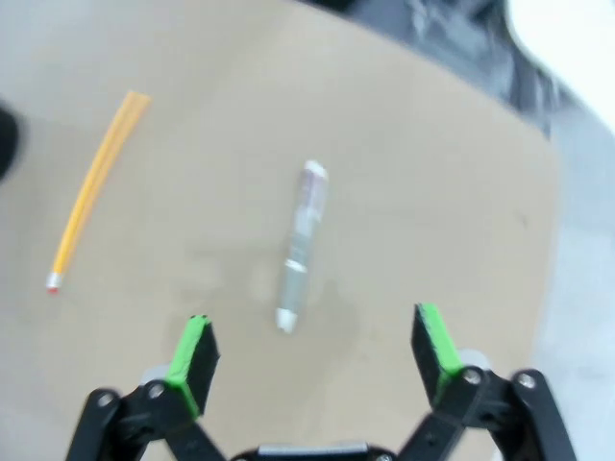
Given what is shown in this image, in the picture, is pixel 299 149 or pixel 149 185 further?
pixel 299 149

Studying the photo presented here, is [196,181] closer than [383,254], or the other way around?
[196,181]

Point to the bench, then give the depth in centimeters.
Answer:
(403, 173), 31.9 centimeters

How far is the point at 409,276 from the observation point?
31.0 cm

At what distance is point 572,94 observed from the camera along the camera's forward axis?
433mm

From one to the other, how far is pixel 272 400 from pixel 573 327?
1.103m

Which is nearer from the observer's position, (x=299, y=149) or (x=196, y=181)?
(x=196, y=181)

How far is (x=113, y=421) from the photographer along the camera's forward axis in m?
0.076

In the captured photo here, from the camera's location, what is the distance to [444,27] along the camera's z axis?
3.855 feet

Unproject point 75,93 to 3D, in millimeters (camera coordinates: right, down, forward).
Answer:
(-215, -135, 251)

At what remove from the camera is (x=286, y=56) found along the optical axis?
304mm

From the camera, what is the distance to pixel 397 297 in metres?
0.305

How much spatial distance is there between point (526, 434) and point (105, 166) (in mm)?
314

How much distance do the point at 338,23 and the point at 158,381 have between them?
367mm

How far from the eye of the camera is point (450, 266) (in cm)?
32.3

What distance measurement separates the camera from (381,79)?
327mm

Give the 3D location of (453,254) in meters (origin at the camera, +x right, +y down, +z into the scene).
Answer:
(0.143, 0.015, 0.325)

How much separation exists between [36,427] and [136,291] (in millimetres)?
175
